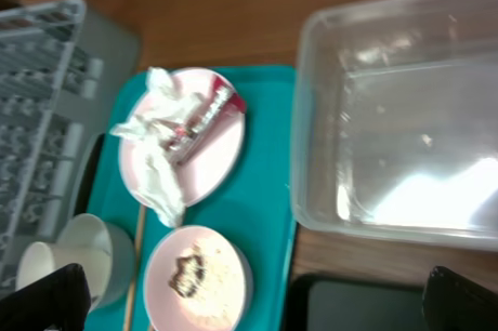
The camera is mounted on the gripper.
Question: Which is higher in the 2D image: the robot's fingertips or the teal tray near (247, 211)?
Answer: The teal tray near (247, 211).

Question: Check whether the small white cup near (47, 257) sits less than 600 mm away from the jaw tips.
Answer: Yes.

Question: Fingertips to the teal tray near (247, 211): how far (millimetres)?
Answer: 306

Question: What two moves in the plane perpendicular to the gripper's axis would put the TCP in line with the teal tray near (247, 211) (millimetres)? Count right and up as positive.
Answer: -10, -153

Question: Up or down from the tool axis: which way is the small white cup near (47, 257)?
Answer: down

